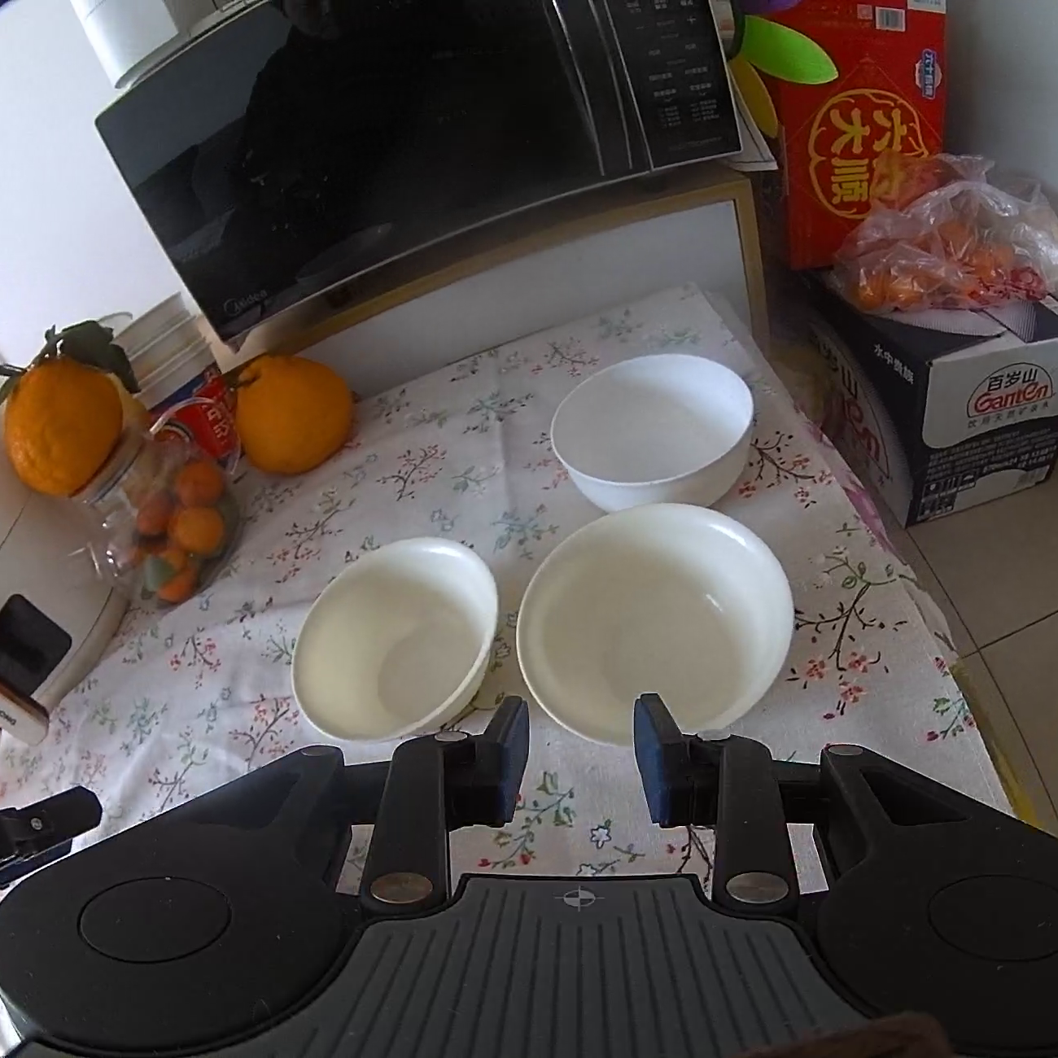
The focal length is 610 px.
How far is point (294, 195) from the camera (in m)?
0.34
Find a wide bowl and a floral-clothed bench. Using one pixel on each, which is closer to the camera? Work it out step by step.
Wide bowl: pixel (655, 611), depth ≈ 29.0 cm
Floral-clothed bench: pixel (419, 489), depth ≈ 40.3 cm
Depths: 29.0 < 40.3
Answer: wide bowl
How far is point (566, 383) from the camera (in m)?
0.43
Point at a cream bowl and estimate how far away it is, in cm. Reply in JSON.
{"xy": [399, 636], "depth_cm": 32.1}
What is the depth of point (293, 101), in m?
0.29
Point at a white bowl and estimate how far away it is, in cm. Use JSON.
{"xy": [655, 432], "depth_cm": 37.0}
